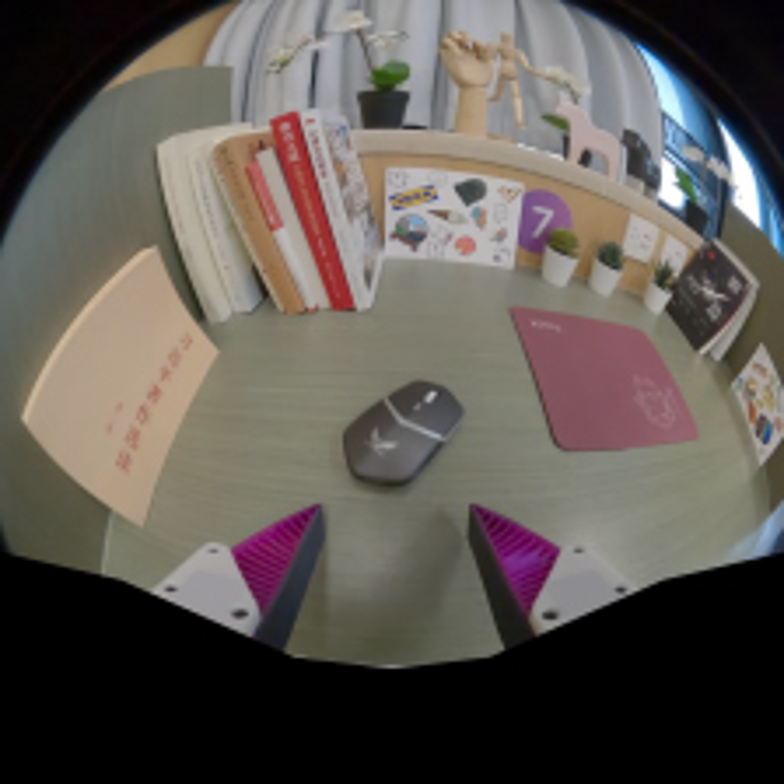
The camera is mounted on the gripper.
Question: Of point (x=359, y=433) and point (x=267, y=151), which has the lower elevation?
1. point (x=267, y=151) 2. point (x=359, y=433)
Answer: 2

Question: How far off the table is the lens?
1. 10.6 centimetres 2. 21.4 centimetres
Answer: 2

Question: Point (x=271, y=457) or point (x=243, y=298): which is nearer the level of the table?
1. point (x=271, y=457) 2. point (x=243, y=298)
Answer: 1

